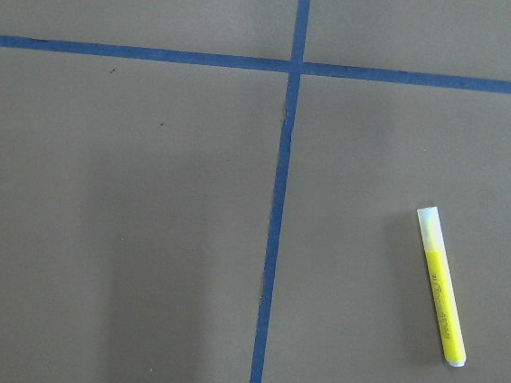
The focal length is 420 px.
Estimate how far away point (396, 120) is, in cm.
35.2
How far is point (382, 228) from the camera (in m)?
0.355
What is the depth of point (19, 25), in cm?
37.6
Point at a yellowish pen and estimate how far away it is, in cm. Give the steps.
Position in the image: (440, 275)
Endpoints: (426, 207), (457, 366)
Size in the image = √((457 - 426)² + (366 - 207)²) = 162 px
True size ≈ 13.5 cm
Depth = focal length · true size / size in the image = 420 · 13.5 / 162 = 35.0 cm
